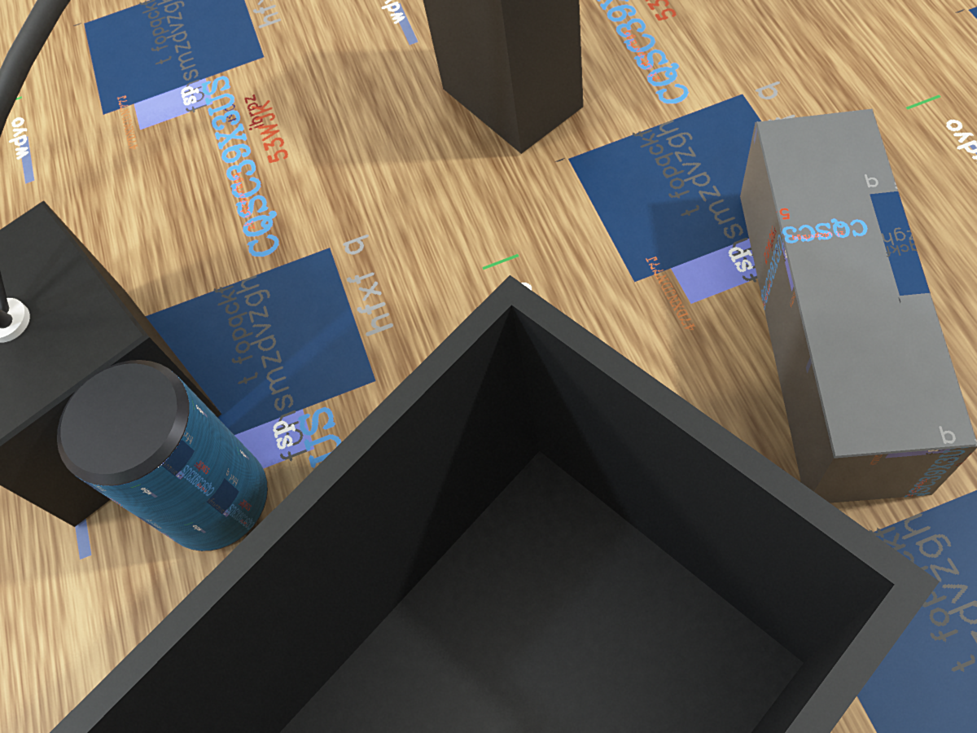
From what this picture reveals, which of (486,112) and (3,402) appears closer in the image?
(3,402)

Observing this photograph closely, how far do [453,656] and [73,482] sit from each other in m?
0.237

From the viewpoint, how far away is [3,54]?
74.8cm

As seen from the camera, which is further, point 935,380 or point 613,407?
point 935,380

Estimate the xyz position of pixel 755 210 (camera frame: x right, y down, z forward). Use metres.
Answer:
(0.163, -0.096, 0.555)

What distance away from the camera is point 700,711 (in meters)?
0.456

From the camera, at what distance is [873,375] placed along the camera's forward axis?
451 millimetres

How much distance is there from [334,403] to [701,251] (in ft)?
0.828

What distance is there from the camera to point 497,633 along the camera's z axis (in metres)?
0.485

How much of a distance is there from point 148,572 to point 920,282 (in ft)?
1.499

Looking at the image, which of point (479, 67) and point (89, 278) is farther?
point (479, 67)

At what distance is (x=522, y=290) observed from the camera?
0.384 meters

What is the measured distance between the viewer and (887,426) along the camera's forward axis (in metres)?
0.439

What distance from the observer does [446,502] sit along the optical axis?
0.462 m

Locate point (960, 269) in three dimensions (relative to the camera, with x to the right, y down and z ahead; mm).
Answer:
(288, -59, 553)

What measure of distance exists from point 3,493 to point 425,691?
0.970 feet

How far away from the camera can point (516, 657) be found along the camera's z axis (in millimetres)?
478
